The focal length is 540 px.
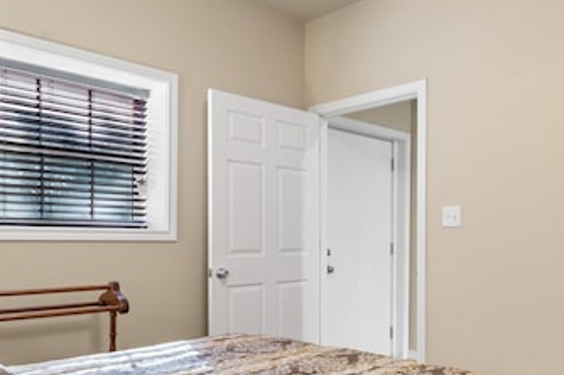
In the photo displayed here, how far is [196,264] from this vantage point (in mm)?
3485

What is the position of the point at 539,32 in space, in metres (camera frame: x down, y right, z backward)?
(-0.81, 1.36, -2.80)

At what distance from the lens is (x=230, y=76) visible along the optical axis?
3746mm

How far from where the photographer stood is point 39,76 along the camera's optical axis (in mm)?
3150

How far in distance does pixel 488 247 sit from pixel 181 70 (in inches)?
83.8

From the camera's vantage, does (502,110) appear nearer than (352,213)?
Yes

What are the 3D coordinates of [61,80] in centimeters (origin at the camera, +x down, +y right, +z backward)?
(-57, -118, -321)

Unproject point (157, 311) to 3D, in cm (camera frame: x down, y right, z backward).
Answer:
(75, -73, -328)

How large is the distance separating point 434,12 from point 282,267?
1879mm

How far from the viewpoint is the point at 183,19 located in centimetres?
355

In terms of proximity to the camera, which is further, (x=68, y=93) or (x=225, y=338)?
(x=68, y=93)

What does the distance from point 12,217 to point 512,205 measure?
2.62 m

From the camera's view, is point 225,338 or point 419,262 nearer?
point 225,338

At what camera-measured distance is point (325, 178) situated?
13.0 feet

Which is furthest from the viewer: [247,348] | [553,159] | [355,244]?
[355,244]

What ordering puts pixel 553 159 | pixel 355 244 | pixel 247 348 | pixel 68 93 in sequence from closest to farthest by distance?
1. pixel 247 348
2. pixel 553 159
3. pixel 68 93
4. pixel 355 244

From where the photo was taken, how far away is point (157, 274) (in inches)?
131

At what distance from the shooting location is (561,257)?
257 cm

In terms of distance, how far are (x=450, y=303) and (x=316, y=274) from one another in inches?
42.2

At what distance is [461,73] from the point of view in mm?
3154

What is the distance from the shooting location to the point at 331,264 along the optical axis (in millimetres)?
4312

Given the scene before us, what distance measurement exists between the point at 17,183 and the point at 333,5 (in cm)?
230

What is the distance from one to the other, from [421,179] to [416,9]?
1064 mm
